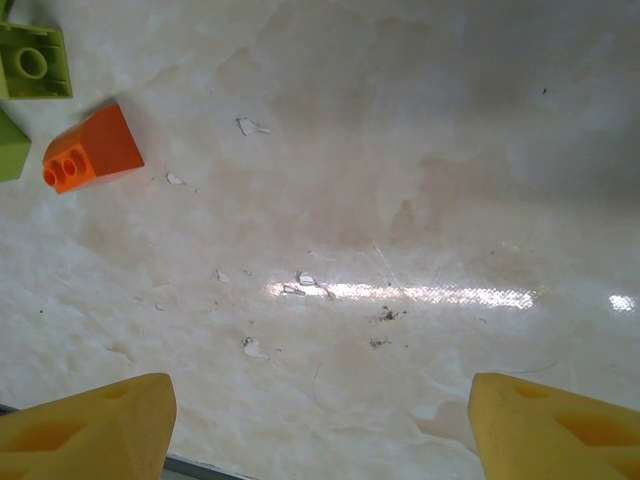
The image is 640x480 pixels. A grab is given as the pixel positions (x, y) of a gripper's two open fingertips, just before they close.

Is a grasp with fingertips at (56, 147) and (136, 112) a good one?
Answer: Yes

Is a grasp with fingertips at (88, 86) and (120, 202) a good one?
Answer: Yes

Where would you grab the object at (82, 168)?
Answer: [[78, 193], [135, 107]]

